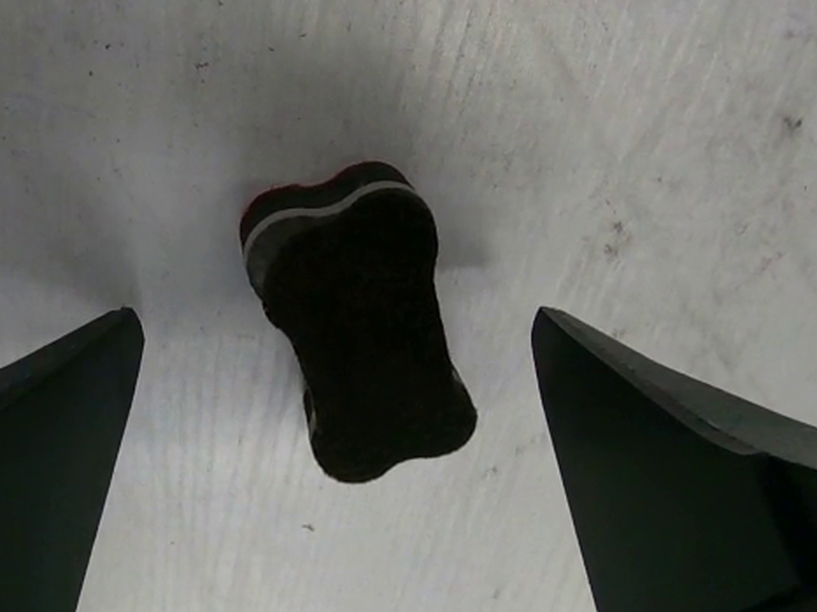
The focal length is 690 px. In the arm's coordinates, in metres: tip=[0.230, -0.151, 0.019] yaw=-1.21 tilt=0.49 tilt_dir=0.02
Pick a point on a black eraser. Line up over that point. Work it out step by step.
Black eraser: pixel (365, 358)
Spot straight below the gripper: (335, 323)
Offset right in the picture ~ 0.005 m
Offset up in the picture ~ -0.005 m
Picture right, in the arm's axes = (cos(yaw), sin(yaw)) = (cos(-1.21), sin(-1.21)) = (0.353, -0.936)
Picture up, in the arm's axes = (-sin(yaw), cos(yaw)) = (0.936, 0.353)
Move = offset right * picture right + offset up * picture up = 0.005 * (0.353, -0.936) + (-0.005) * (0.936, 0.353) = (-0.003, -0.006) m
Target = tip + move = (0.230, -0.151) + (-0.003, -0.006) = (0.227, -0.157) m
Length of the move = sqrt((-0.003)**2 + (-0.006)**2) = 0.007 m
Lined up to begin with (within 0.02 m)? 0.007 < 0.02, so yes
